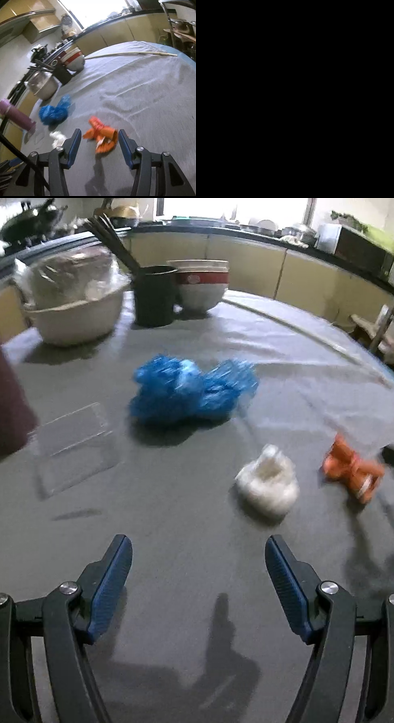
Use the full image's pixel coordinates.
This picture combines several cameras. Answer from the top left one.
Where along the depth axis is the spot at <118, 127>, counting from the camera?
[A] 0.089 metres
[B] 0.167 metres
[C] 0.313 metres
[B]
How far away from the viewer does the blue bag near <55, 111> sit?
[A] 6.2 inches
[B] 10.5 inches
[B]
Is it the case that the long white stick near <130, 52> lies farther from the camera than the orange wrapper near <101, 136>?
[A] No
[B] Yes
[B]
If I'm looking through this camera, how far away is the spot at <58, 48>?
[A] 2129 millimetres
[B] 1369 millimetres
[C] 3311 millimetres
[B]
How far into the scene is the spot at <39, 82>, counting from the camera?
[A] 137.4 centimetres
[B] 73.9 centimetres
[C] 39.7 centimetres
[C]
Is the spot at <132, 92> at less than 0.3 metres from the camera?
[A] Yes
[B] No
[A]
